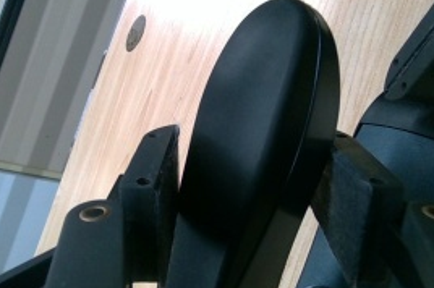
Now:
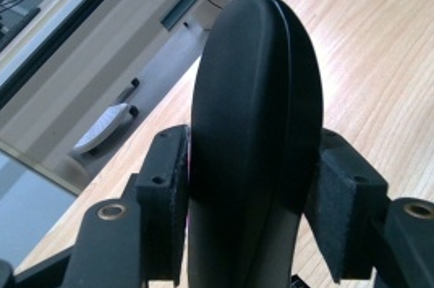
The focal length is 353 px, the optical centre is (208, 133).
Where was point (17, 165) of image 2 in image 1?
[25, 179]
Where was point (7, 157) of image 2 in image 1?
[12, 175]
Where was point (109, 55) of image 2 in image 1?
[68, 40]
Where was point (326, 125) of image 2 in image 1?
hidden
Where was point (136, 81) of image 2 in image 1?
hidden
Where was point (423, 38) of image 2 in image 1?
out of view
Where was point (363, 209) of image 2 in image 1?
on the gripper
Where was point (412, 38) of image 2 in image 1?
out of view
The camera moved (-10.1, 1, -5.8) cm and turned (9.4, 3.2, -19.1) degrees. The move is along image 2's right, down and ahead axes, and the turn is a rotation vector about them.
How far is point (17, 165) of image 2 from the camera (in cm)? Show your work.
Match in image 1: (25, 179)
Lens distortion: small
With the camera's turn undone = (25, 179) rotated by (-9.4, -3.2, 19.1) degrees = (-20, 171)
Disparity in x = -20 - 17 = -37 px
Pixels from centre = -20 - 208 = -228 px
Depth = (focal length * move right - pixels from centre * move ahead) / disparity = (353 * (-10.1) - (-228) * (-5.8)) / (-37) = (-3565.3 - 1322.4) / (-37) = -4887.7 / (-37) = 132.1 cm
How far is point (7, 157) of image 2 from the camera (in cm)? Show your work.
Match in image 1: (12, 175)
Lens distortion: small
With the camera's turn undone = (12, 175) rotated by (-9.4, -3.2, 19.1) degrees = (-31, 162)
Disparity in x = -31 - 7 = -38 px
Pixels from centre = -31 - 208 = -239 px
Depth = (focal length * move right - pixels from centre * move ahead) / disparity = (353 * (-10.1) - (-239) * (-5.8)) / (-38) = (-3565.3 - 1386.2) / (-38) = -4951.5 / (-38) = 130.3 cm
